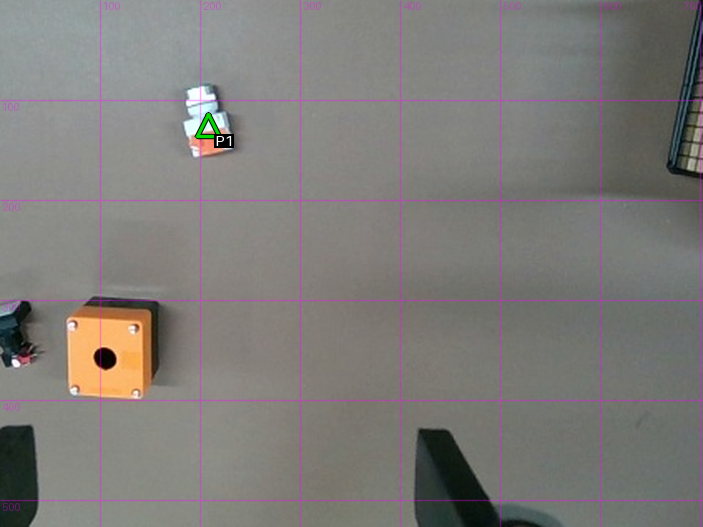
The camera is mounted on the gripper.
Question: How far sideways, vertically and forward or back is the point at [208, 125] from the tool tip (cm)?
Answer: left by 4.2 / up by 11.2 / forward by 42.9

